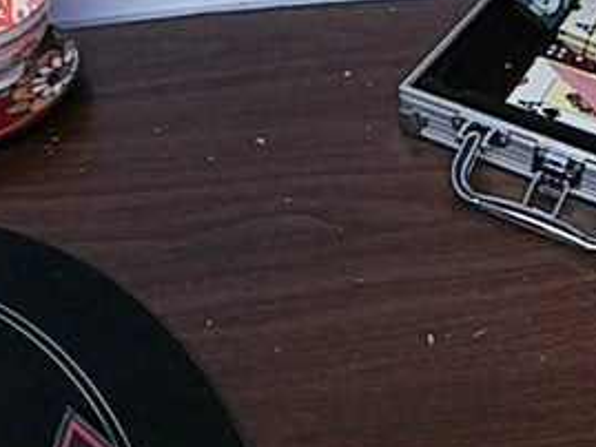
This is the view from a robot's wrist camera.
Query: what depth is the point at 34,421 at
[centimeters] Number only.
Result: 32.8
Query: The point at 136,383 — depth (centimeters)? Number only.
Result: 34.1
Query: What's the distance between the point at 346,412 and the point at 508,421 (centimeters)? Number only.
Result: 7.1
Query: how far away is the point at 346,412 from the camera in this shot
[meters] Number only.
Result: 0.327
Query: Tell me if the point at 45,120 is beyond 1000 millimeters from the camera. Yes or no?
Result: No
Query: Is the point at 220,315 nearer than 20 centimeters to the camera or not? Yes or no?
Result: No
